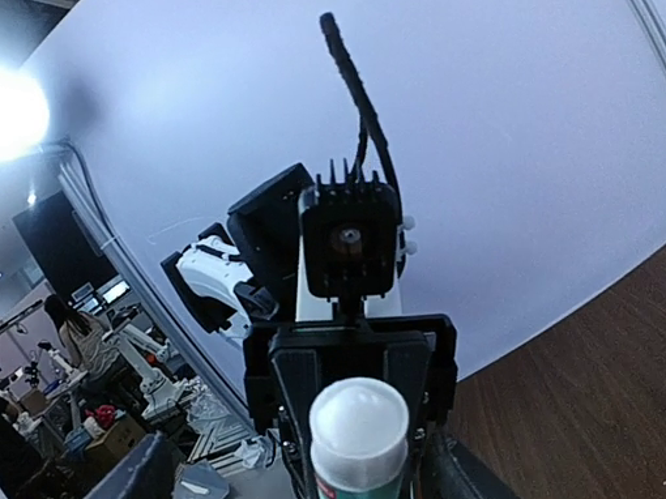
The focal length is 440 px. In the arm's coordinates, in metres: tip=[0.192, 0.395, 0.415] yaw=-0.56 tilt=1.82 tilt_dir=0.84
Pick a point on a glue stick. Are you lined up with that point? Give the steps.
Glue stick: at (358, 414)
Spot straight below the gripper: (326, 490)
Gap right in the image ≈ 0.018 m
Gap up in the image ≈ -0.004 m
Image right, in the arm's axes = (cos(yaw), sin(yaw)) = (cos(-0.56), sin(-0.56)) = (0.847, -0.531)
Image up, in the arm's axes = (-sin(yaw), cos(yaw)) = (0.531, 0.847)
Move = gap right × image right + gap up × image up = 0.018 × (0.847, -0.531) + (-0.004) × (0.531, 0.847) = (0.013, -0.013) m
Target = tip + move = (0.192, 0.395) + (0.013, -0.013) = (0.205, 0.382) m
Length of the move = √(0.013² + (-0.013)²) = 0.018 m
Lined up (within 0.02 m)? 0.018 < 0.02, so yes
